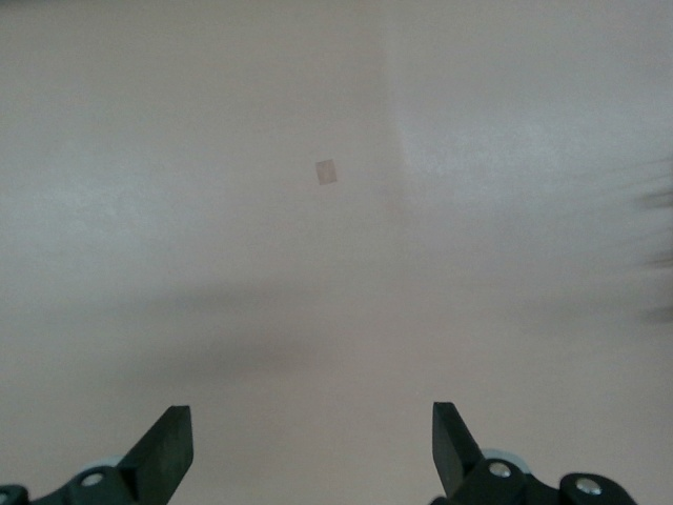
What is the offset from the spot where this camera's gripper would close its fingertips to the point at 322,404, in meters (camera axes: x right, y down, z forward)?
(-0.014, 0.141, 0.396)

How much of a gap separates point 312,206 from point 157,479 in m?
0.436

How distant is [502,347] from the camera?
1.788ft

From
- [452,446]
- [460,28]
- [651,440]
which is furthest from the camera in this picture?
[651,440]

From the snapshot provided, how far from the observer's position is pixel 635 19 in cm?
50.3

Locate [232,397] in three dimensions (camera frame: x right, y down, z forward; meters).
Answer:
(-0.148, 0.194, 0.564)

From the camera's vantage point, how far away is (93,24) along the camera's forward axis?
525 millimetres

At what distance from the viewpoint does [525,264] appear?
1.754ft

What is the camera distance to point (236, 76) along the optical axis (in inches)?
20.67

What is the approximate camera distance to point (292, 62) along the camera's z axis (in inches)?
20.52

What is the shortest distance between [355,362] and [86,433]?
0.399 meters

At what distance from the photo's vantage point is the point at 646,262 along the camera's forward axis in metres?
0.529

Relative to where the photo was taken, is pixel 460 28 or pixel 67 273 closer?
pixel 460 28

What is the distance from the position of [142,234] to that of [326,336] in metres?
0.284

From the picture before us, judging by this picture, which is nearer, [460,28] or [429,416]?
[460,28]

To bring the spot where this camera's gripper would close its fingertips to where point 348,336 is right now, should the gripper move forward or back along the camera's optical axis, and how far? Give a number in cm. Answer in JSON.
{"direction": "forward", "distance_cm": 38.6}

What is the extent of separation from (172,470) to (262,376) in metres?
0.439

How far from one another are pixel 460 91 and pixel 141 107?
415mm

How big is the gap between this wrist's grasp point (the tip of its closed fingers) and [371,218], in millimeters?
392

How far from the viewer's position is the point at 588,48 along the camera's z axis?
50.8 centimetres

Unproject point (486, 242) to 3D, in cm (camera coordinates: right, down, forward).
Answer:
(19.2, -1.9, 53.4)

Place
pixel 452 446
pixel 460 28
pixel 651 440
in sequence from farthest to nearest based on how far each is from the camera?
pixel 651 440 > pixel 460 28 > pixel 452 446

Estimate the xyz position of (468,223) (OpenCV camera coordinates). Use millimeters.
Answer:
(168, -44, 532)

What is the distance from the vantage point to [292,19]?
20.33 inches

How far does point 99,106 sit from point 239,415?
0.456 m

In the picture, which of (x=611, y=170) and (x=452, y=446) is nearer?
(x=452, y=446)

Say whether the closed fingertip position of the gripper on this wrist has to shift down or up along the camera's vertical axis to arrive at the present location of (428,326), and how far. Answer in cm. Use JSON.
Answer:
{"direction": "down", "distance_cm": 3.1}
